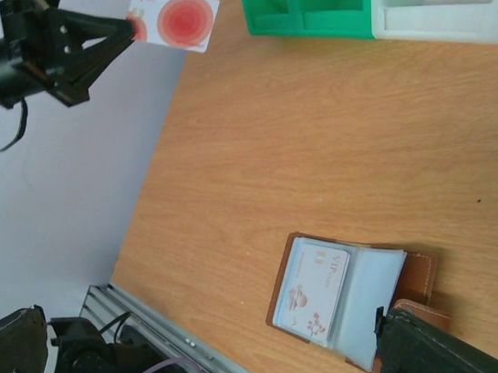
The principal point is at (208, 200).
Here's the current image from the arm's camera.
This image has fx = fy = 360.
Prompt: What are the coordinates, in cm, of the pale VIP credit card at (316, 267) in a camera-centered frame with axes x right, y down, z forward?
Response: 10.7, 6.6, 35.2

